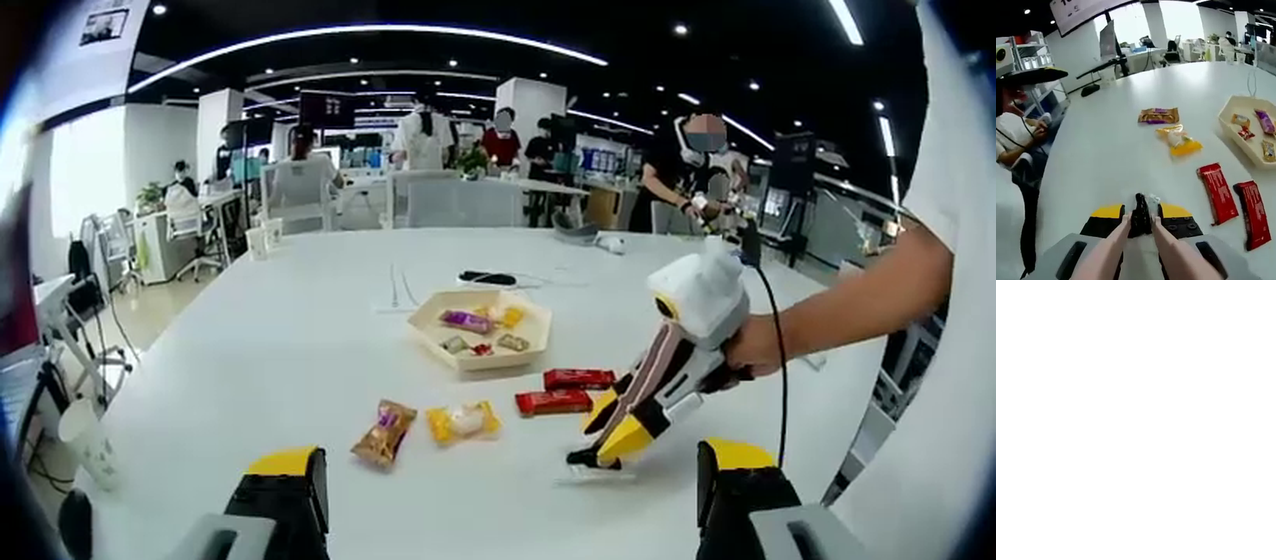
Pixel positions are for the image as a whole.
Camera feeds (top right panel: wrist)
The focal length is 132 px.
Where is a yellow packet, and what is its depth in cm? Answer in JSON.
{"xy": [1179, 141], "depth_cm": 19.9}
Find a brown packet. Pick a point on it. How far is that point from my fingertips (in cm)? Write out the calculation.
Where the fingertips would meet: at (1152, 196), depth ~ 12.8 cm
Brown packet: at (1158, 116), depth ~ 26.3 cm
Ahead = object depth - fingertip depth = 26.3 - 12.8 = 13.5 cm
Right of the fingertips ~ 2.2 cm
Down from the fingertips ~ -10.9 cm
Total distance = sqrt(ahead**2 + right**2 + down**2) = sqrt(13.5**2 + 2.2**2 + (-10.9)**2) = 17.5 cm
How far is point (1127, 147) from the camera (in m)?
0.238
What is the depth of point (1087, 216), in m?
0.154
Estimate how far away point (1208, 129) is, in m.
0.226
